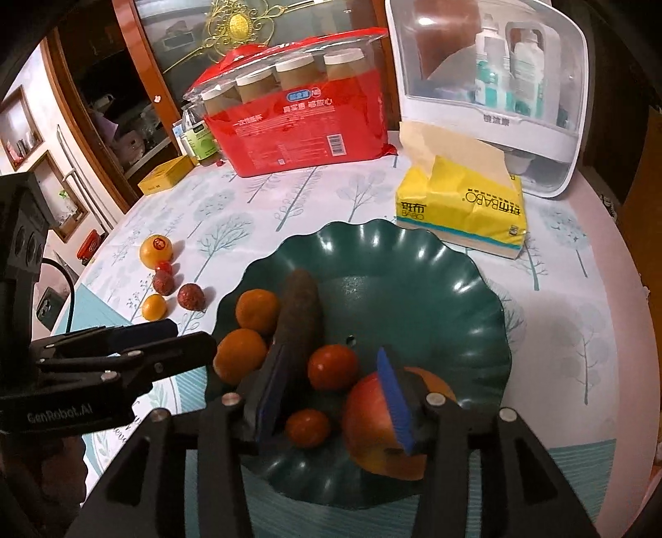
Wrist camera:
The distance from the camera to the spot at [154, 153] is 1132 mm.
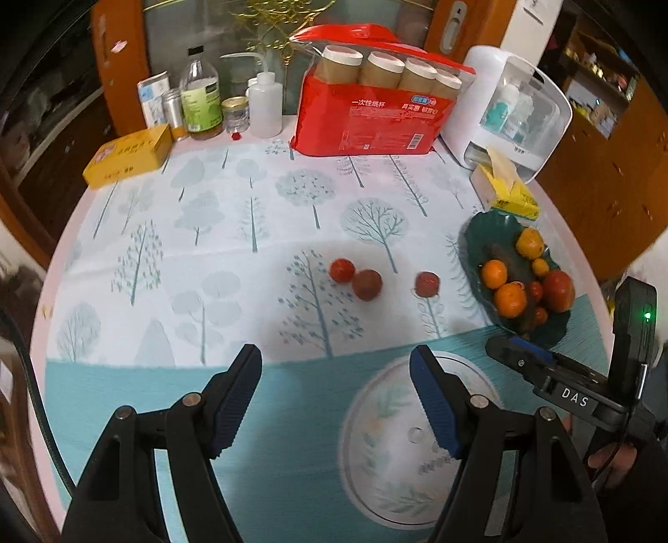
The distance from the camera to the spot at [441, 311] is 289 mm.
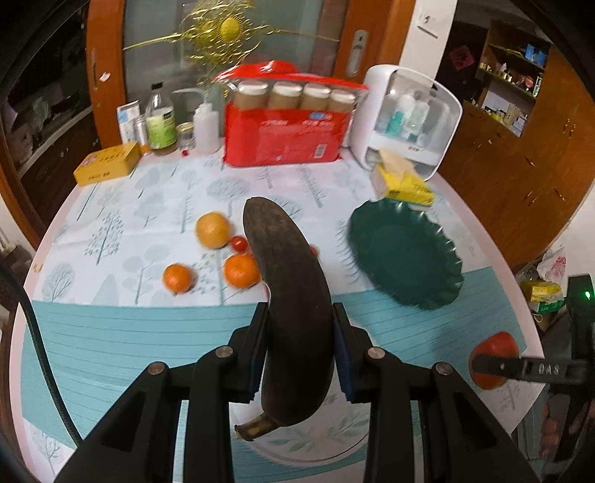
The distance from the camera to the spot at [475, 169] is 1425 mm.
